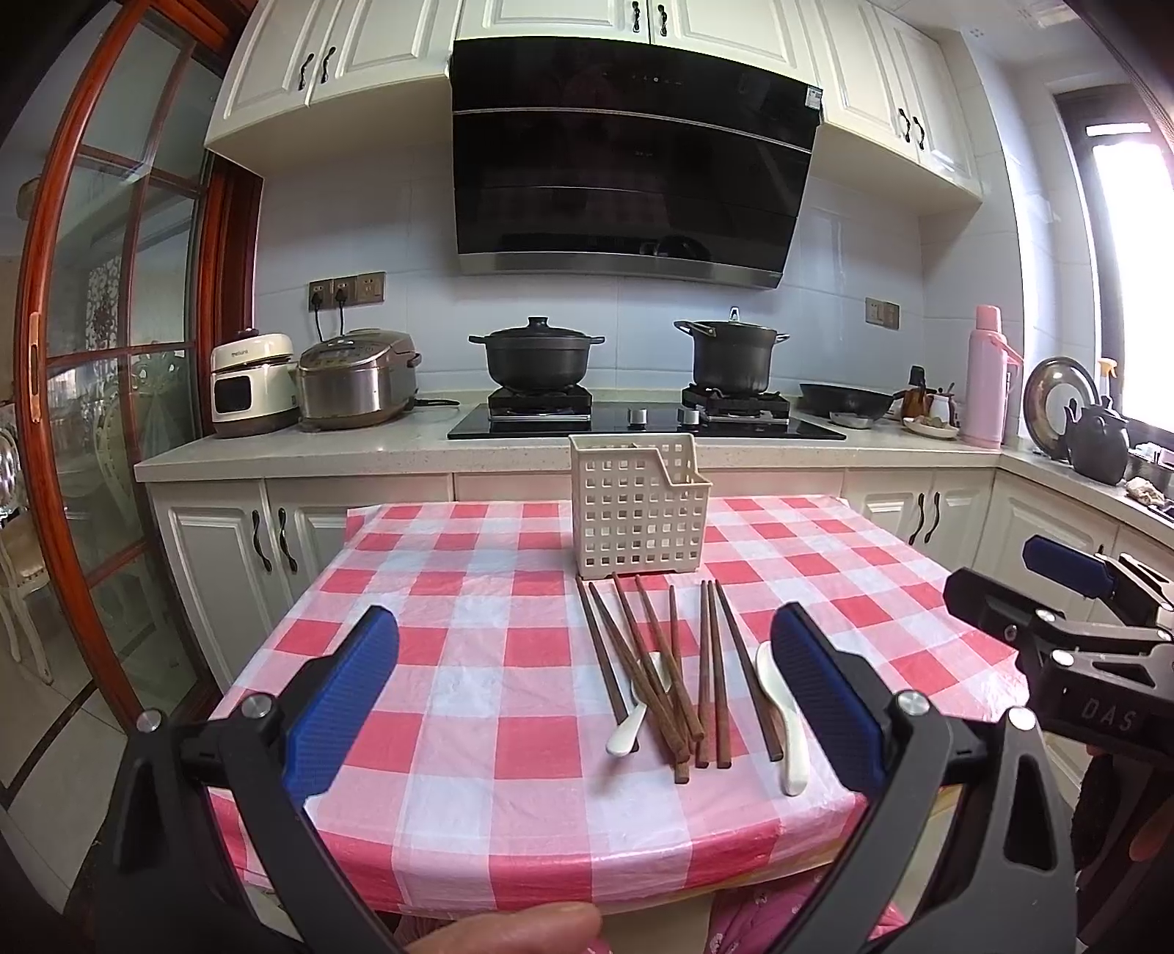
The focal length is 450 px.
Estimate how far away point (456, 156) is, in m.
0.838
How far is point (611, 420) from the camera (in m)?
0.934
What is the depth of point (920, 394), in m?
1.066
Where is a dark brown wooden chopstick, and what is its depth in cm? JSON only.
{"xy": [760, 700], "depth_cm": 29.9}
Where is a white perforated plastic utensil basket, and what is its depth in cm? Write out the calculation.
Position in the image: (637, 492)
Edge pixels: (572, 508), (707, 503)
Apparent size = √((707 − 572)² + (508 − 503)²) = 135 px
Actual size ≈ 14.6 cm
Distance = focal length × actual size / apparent size = 450 × 14.6 / 135 = 48.7 cm
